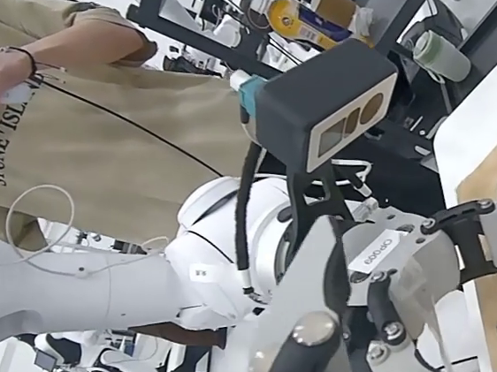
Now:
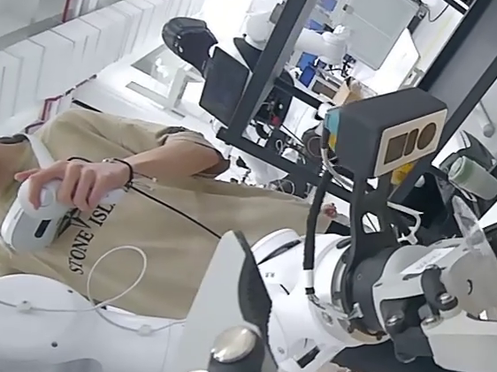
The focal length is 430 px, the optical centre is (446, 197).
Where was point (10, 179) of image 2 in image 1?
out of view
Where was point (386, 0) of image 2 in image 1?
out of view
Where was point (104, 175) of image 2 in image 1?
out of view
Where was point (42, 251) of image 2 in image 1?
out of view
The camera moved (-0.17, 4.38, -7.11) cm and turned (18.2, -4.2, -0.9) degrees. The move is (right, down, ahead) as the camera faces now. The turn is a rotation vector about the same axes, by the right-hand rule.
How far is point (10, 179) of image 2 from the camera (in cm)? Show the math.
Match in image 1: out of view, so can't triangulate
Depth: about 74.0 cm
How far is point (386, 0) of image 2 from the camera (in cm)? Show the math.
Match in image 1: out of view, so can't triangulate
Depth: about 317.0 cm
